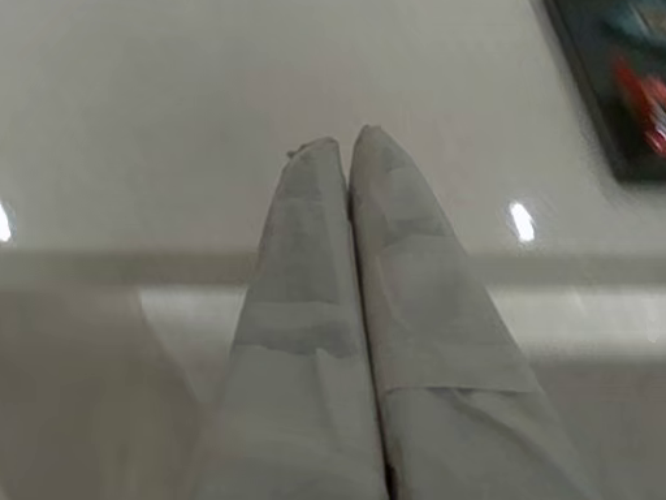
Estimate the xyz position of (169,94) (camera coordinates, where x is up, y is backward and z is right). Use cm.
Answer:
(10.8, -57.7, -11.5)

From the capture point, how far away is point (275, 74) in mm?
604

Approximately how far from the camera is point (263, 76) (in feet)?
1.969

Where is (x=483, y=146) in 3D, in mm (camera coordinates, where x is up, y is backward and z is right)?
(69, -565, 97)

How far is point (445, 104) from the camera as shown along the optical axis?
0.593 metres

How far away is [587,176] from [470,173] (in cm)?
7.5

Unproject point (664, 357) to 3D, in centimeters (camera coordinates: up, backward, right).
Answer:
(-18.4, -151.7, 56.7)

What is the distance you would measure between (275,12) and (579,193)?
0.278 metres

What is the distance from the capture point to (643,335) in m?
1.545

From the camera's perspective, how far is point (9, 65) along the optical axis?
23.05 inches

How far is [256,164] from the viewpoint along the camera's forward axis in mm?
534

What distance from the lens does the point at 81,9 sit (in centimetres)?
64.5

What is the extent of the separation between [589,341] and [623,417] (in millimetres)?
150

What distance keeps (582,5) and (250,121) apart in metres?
0.301

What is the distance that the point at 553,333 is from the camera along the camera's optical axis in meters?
1.538

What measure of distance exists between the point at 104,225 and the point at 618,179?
320 millimetres

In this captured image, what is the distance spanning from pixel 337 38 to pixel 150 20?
146 mm

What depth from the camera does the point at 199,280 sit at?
49.1cm
